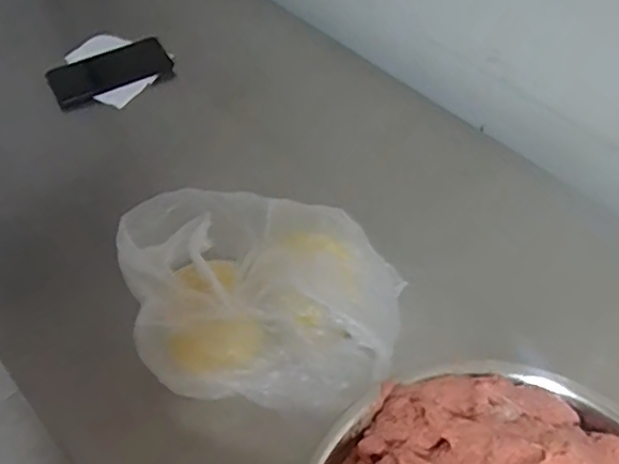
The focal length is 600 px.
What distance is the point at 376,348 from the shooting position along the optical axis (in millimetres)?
466

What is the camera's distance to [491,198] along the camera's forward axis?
2.413ft

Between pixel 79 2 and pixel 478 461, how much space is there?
106.8cm

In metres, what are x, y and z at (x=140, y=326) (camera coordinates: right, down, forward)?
(-0.145, 0.081, 0.515)

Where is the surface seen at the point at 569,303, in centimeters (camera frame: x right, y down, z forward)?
(29.2, 8.0, 68.0)

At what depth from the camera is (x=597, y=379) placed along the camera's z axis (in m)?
0.626

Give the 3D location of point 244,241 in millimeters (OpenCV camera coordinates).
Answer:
(-58, 8, 539)

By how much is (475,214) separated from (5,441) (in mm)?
1129

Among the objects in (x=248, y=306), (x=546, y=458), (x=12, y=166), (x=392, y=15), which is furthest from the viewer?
(x=12, y=166)

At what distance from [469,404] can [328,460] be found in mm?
106

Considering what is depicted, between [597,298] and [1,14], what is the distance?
103.8 centimetres

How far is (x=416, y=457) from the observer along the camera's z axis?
1.242 feet

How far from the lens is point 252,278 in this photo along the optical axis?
491 millimetres

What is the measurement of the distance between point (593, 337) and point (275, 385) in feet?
1.223

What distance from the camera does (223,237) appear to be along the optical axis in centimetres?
54.7

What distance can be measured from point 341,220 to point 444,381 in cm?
15.7

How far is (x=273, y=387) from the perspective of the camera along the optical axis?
0.491 m

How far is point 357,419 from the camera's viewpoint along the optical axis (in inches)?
17.18

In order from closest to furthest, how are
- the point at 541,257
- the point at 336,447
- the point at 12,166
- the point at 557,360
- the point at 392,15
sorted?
the point at 336,447 < the point at 557,360 < the point at 541,257 < the point at 392,15 < the point at 12,166

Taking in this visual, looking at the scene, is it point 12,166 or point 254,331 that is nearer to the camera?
point 254,331

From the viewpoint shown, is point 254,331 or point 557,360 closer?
point 254,331

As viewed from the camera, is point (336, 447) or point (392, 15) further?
point (392, 15)

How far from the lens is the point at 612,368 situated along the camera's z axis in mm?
633
